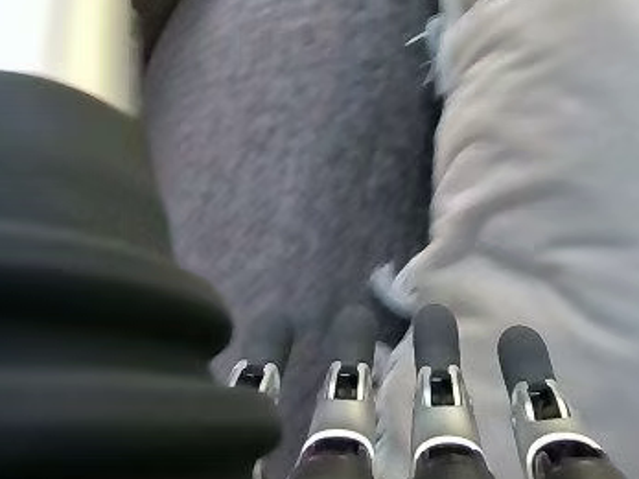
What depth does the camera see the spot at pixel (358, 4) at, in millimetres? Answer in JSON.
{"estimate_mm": 344}
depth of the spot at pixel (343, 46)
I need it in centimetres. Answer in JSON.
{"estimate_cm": 34.5}
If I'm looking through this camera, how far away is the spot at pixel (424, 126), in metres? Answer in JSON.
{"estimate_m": 0.347}
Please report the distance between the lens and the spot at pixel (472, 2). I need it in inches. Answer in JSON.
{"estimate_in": 12.3}
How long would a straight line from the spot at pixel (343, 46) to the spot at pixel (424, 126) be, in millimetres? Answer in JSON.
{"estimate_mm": 69}
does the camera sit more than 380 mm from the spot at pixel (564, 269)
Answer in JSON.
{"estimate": false}
